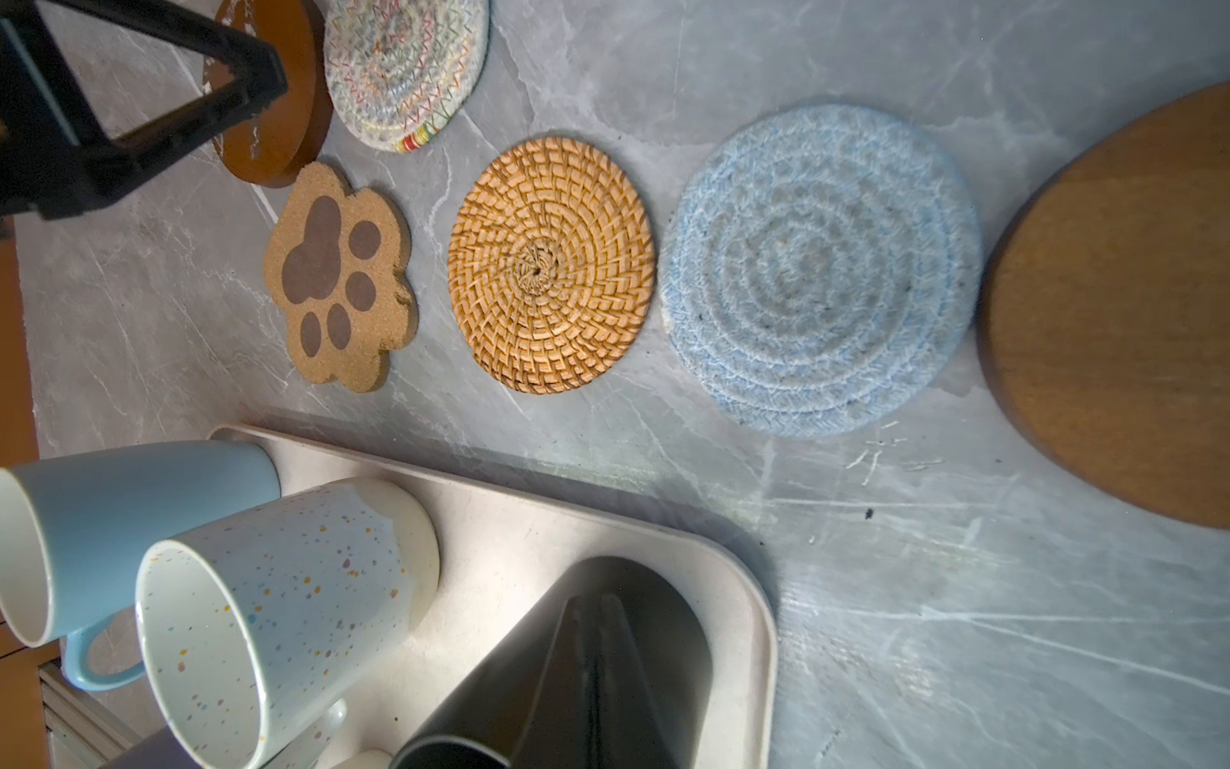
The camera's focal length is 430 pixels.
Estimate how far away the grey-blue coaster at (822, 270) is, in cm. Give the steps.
Real span: about 10.5 cm
Edges: (726, 143), (917, 391)
Span in pixels = sqrt((917 - 726)^2 + (391 - 143)^2) = 313 px
Distance from the camera = focal length * real span / span in pixels = 430 * 10.5 / 313 = 14.4 cm
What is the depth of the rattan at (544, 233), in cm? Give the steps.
Real span: about 10.5 cm
Edges: (526, 142), (575, 386)
Span in pixels = sqrt((575 - 526)^2 + (386 - 142)^2) = 249 px
Distance from the camera = focal length * real span / span in pixels = 430 * 10.5 / 249 = 18.1 cm
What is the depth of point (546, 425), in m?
0.208
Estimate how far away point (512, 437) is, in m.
0.217
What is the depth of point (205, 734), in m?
0.180
